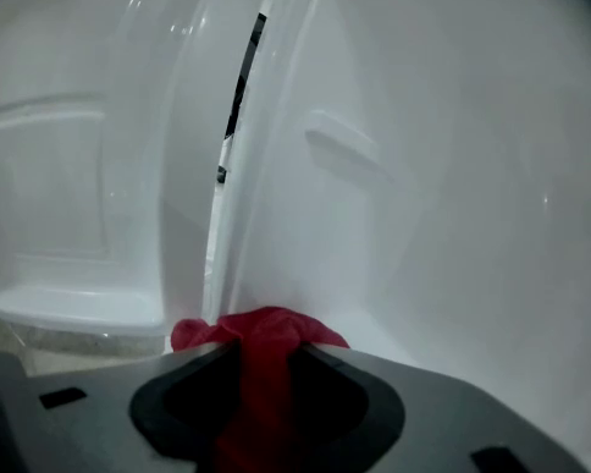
viewer distance to the red cloth near (x=260, y=336): 3 inches
the point at (x=112, y=246) range from camera: 4 inches
